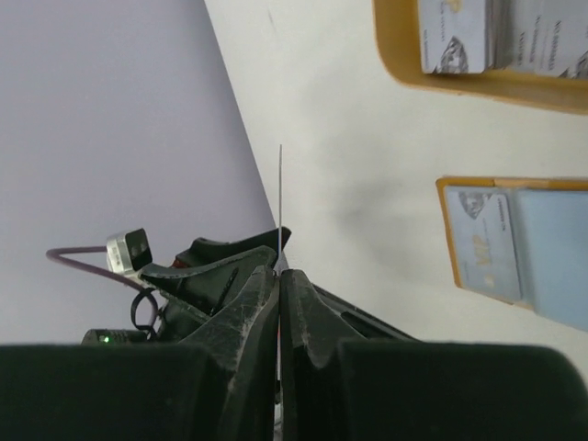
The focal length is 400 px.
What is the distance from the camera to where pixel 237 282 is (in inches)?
14.39

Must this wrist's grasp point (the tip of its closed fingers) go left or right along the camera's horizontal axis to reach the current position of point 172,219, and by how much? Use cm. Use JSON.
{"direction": "left", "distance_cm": 24.6}

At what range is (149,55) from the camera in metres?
0.78

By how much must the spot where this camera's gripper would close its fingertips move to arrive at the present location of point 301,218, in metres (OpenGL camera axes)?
(0.018, 0.022, -0.536)

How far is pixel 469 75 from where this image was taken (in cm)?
26.9

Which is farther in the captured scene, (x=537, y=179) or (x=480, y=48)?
(x=537, y=179)

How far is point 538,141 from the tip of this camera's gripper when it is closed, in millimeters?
205

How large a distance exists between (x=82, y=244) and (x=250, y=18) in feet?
1.69

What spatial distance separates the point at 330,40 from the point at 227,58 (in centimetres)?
38.0

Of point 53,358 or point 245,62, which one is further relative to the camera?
point 245,62

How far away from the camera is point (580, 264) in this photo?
0.815ft

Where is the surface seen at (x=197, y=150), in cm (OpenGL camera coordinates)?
(-20.0, 14.7, -82.3)

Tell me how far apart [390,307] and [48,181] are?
64.7 cm

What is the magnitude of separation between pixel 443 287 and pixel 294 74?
1.060ft

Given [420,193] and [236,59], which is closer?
[420,193]

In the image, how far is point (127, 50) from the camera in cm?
76.5

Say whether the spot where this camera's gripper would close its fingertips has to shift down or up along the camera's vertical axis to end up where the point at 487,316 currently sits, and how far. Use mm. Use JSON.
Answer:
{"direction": "down", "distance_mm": 68}

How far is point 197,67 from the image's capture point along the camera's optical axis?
0.81 meters

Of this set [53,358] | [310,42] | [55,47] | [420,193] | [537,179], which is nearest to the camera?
[53,358]

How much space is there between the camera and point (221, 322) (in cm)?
8.4

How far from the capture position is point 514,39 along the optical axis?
236 mm

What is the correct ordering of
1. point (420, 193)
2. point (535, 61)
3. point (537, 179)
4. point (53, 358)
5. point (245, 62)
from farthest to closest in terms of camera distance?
1. point (245, 62)
2. point (420, 193)
3. point (537, 179)
4. point (535, 61)
5. point (53, 358)

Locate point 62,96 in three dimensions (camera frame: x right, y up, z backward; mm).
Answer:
(-434, 231, -728)

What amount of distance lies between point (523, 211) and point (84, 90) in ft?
2.51

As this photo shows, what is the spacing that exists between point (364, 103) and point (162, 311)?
30.5cm

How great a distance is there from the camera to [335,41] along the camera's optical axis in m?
0.41

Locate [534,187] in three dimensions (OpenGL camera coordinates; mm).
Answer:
(162, 22, -268)
